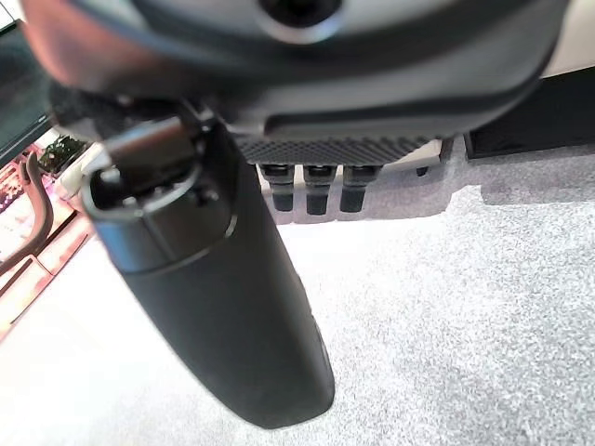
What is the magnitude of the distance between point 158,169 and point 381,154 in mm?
60

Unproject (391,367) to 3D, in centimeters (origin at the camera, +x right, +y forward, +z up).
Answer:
(18.3, 52.7, -25.5)

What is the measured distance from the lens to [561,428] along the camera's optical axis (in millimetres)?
364

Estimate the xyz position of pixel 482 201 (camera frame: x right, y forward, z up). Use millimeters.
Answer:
(413, 618, 68)

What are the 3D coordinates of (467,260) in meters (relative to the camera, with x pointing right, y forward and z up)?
(0.347, 0.563, -0.058)

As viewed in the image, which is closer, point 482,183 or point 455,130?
point 455,130

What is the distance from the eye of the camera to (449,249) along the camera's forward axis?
23.51 inches

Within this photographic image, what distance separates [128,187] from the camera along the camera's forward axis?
0.072m

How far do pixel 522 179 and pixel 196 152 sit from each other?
2.415 feet

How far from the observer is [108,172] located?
7.3cm

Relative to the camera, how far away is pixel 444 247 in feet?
1.986

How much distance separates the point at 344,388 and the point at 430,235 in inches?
14.95

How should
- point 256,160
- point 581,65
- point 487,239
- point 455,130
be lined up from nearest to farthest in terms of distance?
point 455,130
point 256,160
point 581,65
point 487,239

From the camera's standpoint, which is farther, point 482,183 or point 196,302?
point 482,183

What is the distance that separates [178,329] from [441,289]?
22.99 inches

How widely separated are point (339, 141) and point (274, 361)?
72mm

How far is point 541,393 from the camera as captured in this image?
39.7 centimetres

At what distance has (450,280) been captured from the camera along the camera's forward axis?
0.560 metres

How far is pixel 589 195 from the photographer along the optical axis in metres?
0.502

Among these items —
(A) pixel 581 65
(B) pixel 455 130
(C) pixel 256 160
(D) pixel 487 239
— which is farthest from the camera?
(D) pixel 487 239

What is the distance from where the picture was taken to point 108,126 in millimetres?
61

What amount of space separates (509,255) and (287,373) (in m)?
0.590

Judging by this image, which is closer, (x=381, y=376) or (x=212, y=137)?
(x=212, y=137)
